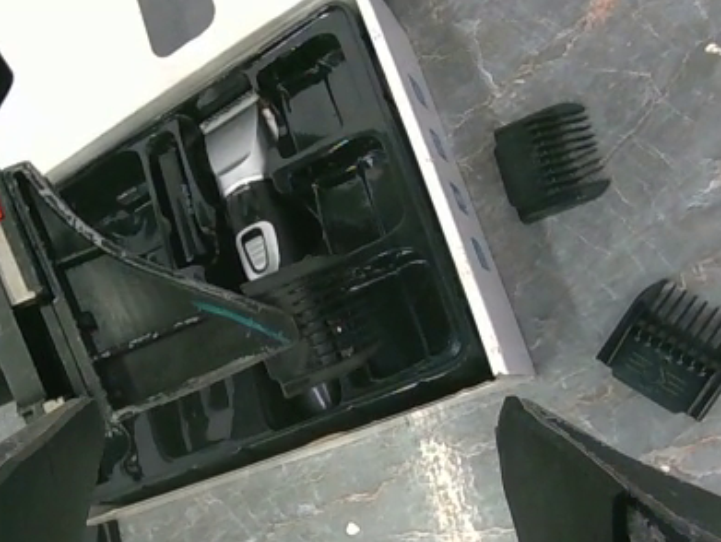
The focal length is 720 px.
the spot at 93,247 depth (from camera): 26.0 cm
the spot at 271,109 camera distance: 38.4 cm
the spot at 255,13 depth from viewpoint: 37.3 cm
